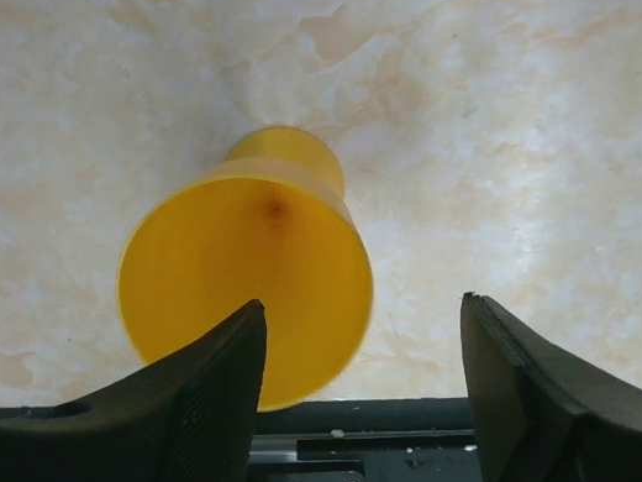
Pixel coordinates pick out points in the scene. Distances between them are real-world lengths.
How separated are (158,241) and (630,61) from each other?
291 millimetres

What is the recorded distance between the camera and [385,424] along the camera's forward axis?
39.1cm

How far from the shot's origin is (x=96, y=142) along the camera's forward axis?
32.5cm

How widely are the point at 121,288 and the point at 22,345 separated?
24.2 cm

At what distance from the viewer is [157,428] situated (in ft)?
0.233

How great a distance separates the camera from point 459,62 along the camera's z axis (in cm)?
30.6

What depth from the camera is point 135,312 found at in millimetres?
177

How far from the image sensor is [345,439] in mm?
396

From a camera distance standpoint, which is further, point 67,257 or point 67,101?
point 67,257

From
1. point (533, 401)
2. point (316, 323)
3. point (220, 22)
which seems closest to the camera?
point (533, 401)

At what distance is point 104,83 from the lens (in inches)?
12.39

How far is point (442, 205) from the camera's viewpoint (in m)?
0.333

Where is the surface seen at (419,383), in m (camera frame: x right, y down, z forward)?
(0.070, 0.101, 0.374)

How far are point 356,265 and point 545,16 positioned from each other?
21.5 cm

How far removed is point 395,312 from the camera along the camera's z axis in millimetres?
357

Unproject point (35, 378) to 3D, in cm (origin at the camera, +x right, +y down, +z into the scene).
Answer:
(-19.1, 9.3, 37.6)

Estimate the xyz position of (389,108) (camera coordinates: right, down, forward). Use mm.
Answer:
(41, -79, 315)

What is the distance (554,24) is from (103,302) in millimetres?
328

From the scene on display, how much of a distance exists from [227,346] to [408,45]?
248 millimetres

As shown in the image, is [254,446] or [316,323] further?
[254,446]

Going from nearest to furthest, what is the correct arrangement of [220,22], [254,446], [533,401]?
[533,401] < [220,22] < [254,446]

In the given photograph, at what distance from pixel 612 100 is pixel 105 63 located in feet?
0.985

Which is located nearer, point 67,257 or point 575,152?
point 575,152
